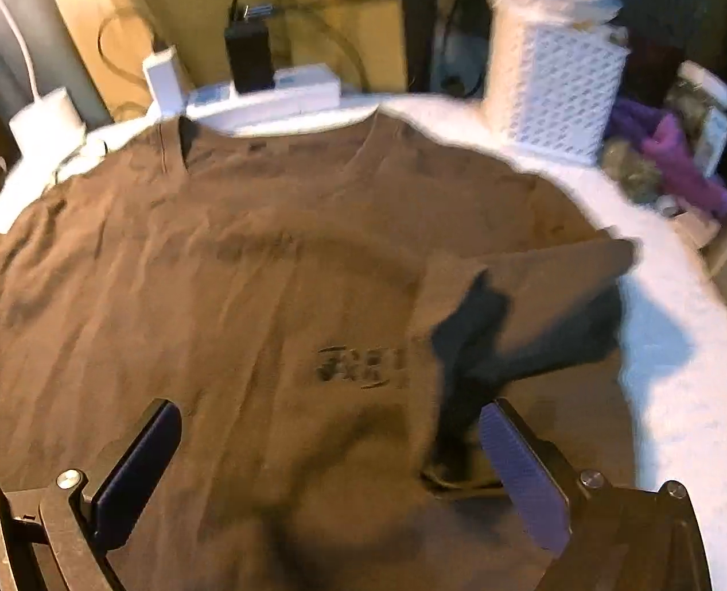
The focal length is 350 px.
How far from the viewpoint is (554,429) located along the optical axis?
116mm

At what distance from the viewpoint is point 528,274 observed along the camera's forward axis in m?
0.136

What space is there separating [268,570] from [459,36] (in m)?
0.390

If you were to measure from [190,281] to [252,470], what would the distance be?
0.103m

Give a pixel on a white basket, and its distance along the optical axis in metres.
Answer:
[552, 81], 0.197 metres

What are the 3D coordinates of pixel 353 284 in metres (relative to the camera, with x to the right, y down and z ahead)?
(-0.005, -0.005, 0.168)

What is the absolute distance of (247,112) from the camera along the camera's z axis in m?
0.267

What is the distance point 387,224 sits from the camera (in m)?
0.188

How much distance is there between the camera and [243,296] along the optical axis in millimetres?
165

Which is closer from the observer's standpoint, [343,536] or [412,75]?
[343,536]

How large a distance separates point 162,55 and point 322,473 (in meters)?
0.340

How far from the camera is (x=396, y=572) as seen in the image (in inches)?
3.88

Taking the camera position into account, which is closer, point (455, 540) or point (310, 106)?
point (455, 540)

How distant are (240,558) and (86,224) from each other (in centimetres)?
23.6

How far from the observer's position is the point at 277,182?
217 millimetres

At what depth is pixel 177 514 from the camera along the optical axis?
4.18 inches

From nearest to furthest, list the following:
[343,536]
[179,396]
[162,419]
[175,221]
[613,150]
[162,419], [343,536], [179,396], [175,221], [613,150]

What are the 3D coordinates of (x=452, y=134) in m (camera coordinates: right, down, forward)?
(0.076, -0.133, 0.265)
